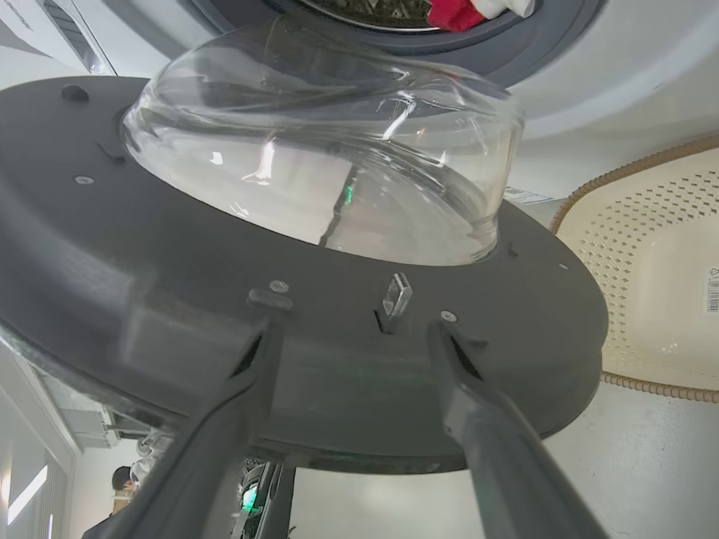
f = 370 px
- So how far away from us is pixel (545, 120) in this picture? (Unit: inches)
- 15.9 in.
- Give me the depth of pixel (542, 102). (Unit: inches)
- 14.9 in.
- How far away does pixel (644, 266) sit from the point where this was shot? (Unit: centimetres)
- 47.3 cm.
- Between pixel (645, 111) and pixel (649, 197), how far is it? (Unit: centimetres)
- 12.9 cm.
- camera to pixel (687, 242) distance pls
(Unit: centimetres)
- 47.1 cm.
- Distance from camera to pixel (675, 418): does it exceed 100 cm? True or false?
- False.
